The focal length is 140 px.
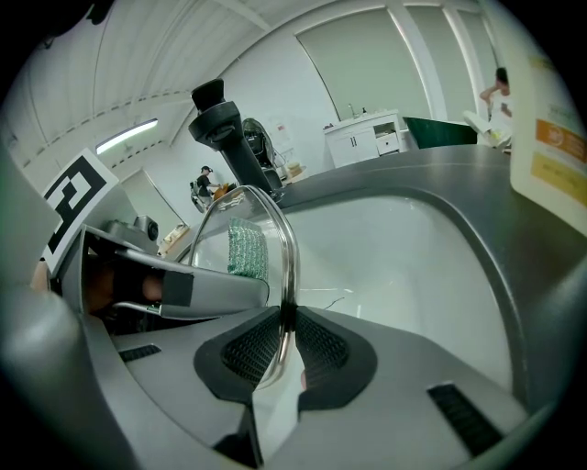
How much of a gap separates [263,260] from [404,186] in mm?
144

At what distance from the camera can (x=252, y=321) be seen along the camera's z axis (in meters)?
0.075

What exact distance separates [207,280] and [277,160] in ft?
7.940

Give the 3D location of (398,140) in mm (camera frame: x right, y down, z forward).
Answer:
(1413, -1253, 1319)

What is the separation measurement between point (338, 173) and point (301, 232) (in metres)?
0.103

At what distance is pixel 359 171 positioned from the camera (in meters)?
0.163

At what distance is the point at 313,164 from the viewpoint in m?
2.329

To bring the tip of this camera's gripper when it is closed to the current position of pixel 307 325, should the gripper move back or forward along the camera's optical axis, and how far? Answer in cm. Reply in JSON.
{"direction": "back", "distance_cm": 2.5}

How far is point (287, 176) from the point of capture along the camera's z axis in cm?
180.2

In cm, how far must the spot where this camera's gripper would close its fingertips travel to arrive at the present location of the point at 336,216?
10.5

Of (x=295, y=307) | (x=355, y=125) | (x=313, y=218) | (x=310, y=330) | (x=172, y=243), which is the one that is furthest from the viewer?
(x=172, y=243)

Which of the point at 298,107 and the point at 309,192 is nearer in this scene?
the point at 309,192

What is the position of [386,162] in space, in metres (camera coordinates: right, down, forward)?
(0.126, -0.096, 0.147)

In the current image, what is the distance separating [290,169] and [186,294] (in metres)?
1.972

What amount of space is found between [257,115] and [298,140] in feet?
2.894

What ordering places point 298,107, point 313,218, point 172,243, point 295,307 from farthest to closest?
point 172,243 > point 298,107 > point 313,218 > point 295,307

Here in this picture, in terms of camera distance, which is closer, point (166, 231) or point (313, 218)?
point (313, 218)

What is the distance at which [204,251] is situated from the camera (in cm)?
29.2

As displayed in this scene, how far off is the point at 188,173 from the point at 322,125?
334.5cm

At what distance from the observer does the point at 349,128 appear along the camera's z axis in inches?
57.17

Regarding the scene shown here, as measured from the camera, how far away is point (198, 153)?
260.8 cm

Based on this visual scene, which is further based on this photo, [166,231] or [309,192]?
[166,231]

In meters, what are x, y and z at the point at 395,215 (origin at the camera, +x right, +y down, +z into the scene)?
(0.102, -0.020, 0.115)

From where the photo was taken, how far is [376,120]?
4.164 feet

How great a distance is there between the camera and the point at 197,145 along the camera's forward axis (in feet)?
8.193

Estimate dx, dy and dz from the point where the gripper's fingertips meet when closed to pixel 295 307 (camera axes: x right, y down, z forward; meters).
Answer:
(0.011, 0.005, -0.003)

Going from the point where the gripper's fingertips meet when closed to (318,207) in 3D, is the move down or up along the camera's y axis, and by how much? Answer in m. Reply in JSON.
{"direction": "up", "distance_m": 0.087}
